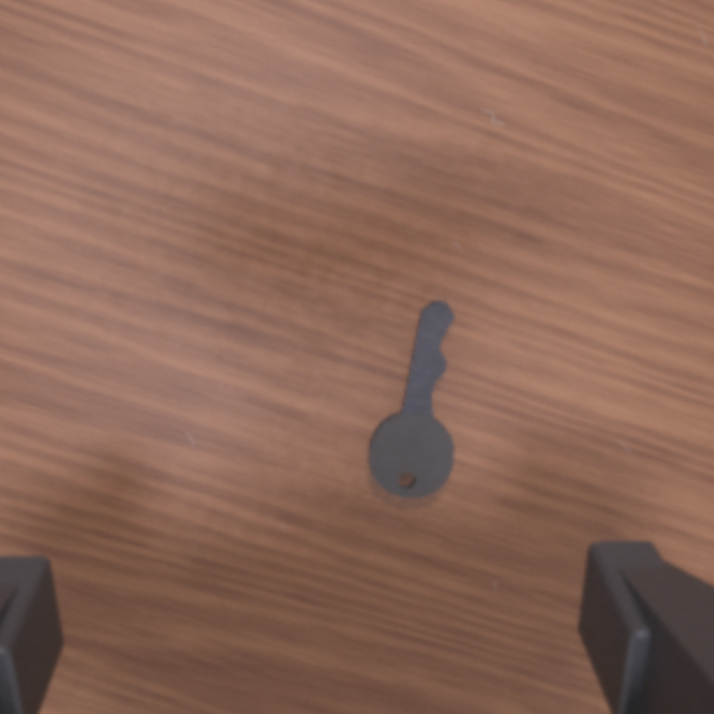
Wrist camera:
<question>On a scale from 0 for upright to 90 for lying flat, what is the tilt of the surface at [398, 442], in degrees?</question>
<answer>90°</answer>
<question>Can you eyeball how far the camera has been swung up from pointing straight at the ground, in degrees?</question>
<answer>10°</answer>
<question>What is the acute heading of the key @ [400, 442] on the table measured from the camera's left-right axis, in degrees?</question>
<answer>88°</answer>
